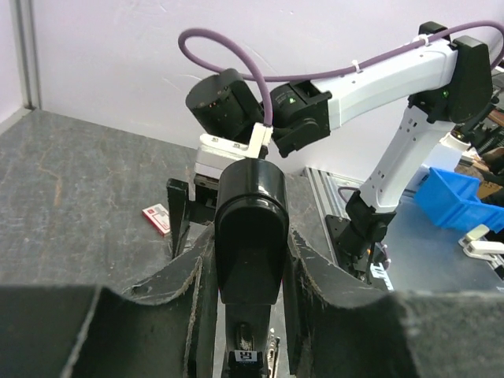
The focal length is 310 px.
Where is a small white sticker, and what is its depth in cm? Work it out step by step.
Location: (242, 356)
Opposite edges: (235, 356), (257, 356)
Apparent span = 257 - 235 = 22 px
Physical span ≈ 1.1 cm
Depth = focal length × physical span / apparent span = 310 × 1.1 / 22 = 15.5 cm
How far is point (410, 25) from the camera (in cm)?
69.6
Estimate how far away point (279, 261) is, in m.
0.12
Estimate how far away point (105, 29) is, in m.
0.66
